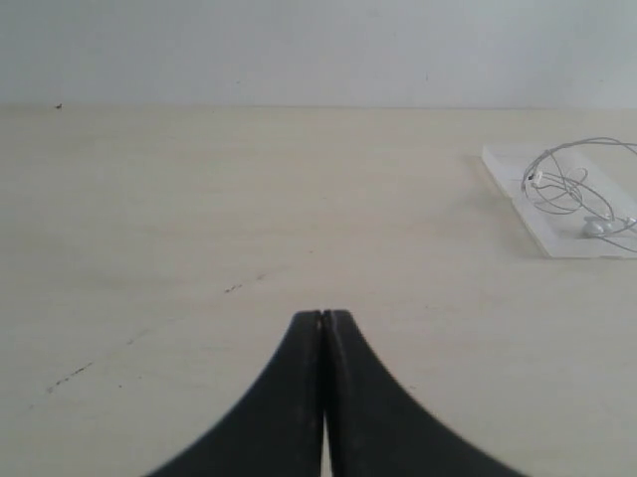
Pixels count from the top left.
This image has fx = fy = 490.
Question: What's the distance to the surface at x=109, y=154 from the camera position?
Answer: Roughly 54.1 cm from the viewpoint.

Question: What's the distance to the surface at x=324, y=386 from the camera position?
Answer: Roughly 9.8 cm from the viewpoint.

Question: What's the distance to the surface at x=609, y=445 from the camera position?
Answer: Roughly 28.5 cm from the viewpoint.

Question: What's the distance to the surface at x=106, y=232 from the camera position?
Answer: Roughly 42.9 cm from the viewpoint.

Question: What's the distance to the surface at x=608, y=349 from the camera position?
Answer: Roughly 34.5 cm from the viewpoint.

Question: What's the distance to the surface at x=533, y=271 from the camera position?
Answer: Roughly 41.0 cm from the viewpoint.

